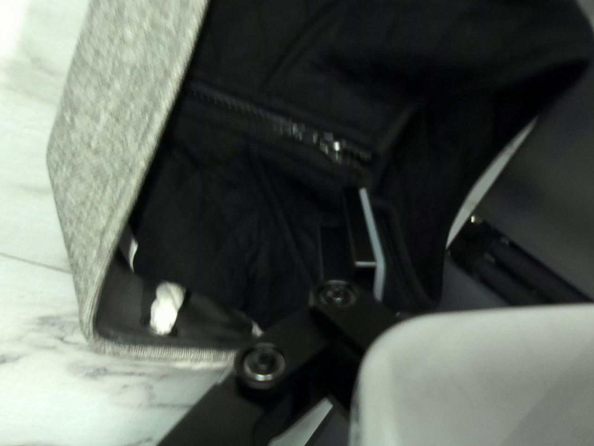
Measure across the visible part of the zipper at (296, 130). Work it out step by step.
True span ≈ 9.0 cm
Opposite edges: (194, 81), (366, 164)
Span in pixels = √((366 − 194)² + (164 − 81)²) = 191 px
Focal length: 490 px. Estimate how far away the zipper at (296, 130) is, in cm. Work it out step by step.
Depth = focal length × true span / span in pixels = 490 × 9.0 / 191 = 23.1 cm
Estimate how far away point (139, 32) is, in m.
0.220
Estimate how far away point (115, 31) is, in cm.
23.2
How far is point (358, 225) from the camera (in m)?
0.123
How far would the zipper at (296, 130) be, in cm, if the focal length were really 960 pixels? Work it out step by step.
Depth = focal length × true span / span in pixels = 960 × 9.0 / 191 = 45.2 cm
